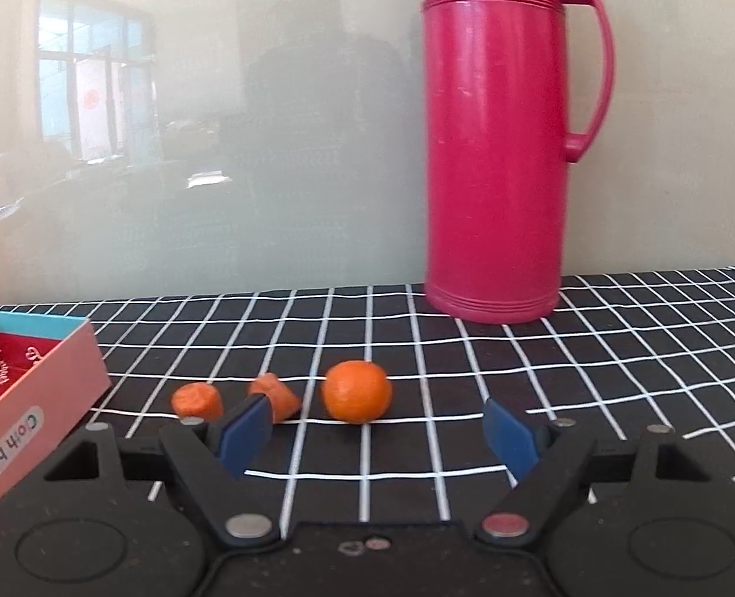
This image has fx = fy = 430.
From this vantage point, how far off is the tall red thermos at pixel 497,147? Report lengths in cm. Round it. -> 32 centimeters
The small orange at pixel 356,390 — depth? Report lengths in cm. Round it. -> 24 centimeters
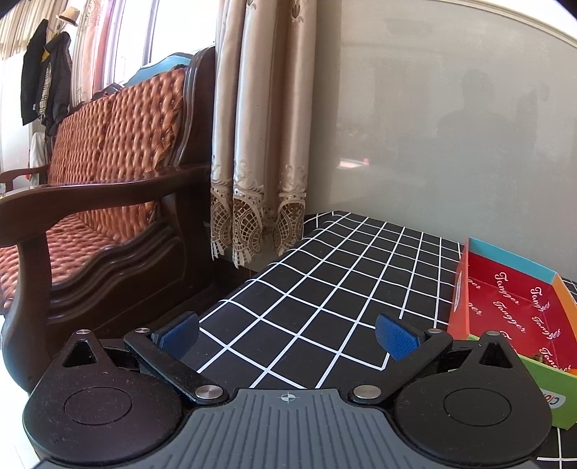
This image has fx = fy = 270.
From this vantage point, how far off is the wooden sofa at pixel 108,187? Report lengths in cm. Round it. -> 38 centimeters
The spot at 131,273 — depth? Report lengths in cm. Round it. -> 52 centimeters
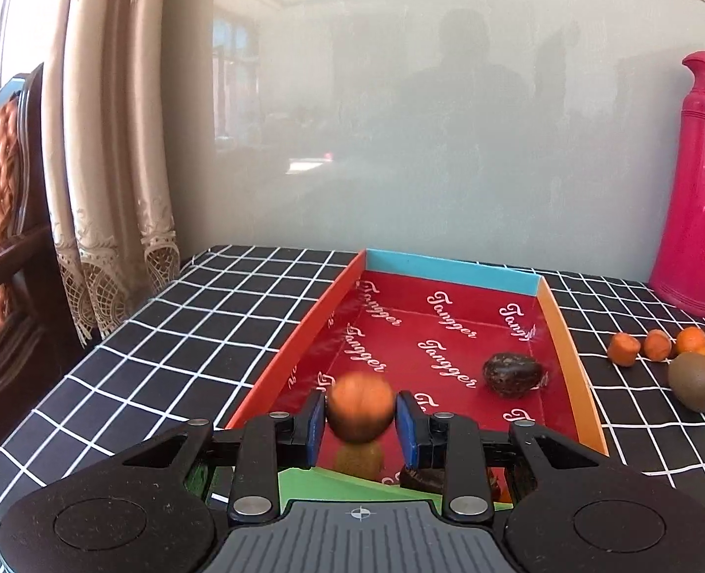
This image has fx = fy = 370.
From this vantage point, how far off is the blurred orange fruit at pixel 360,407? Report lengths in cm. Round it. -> 13 centimeters
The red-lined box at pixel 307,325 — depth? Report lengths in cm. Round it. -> 22 centimeters
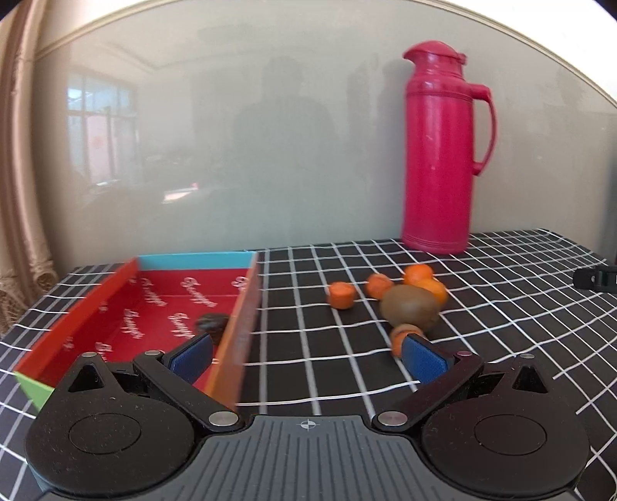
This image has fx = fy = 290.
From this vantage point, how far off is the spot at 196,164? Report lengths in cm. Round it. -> 48 centimeters
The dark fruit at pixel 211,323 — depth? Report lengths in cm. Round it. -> 24 centimeters
